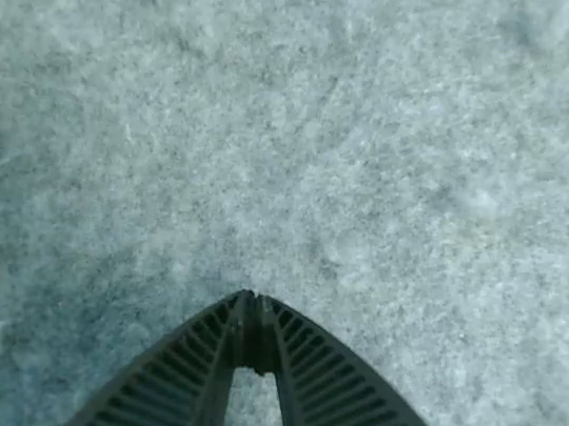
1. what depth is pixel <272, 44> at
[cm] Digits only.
14.9
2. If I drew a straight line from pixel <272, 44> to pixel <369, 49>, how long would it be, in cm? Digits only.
3.0
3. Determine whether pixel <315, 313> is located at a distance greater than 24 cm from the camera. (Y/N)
N
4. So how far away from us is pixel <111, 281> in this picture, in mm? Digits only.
139
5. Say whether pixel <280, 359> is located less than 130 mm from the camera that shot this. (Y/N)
Y
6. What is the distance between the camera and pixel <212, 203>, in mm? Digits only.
141
